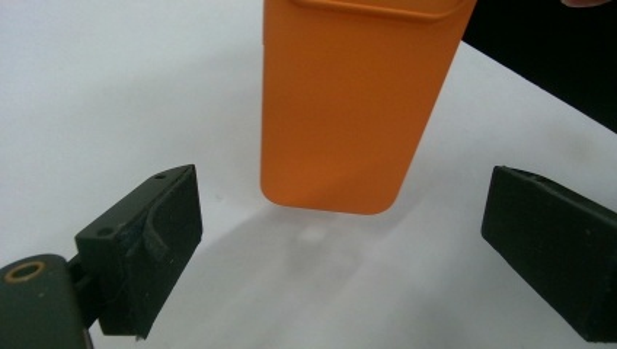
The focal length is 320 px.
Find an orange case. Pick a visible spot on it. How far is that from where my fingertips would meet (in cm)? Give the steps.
Where the fingertips would meet: pixel (337, 192), depth ≈ 11.2 cm
Orange case: pixel (358, 54), depth ≈ 12.1 cm
Forward = object depth − fingertip depth = 12.1 − 11.2 = 0.9 cm
Right of the fingertips ≈ 0.9 cm
Down from the fingertips ≈ -5.3 cm
Total distance = √(forward² + right² + down²) = √(0.9² + 0.9² + (-5.3)²) = 5.5 cm
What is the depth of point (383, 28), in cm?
11.5
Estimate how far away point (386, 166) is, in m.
0.153
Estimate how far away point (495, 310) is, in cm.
19.1
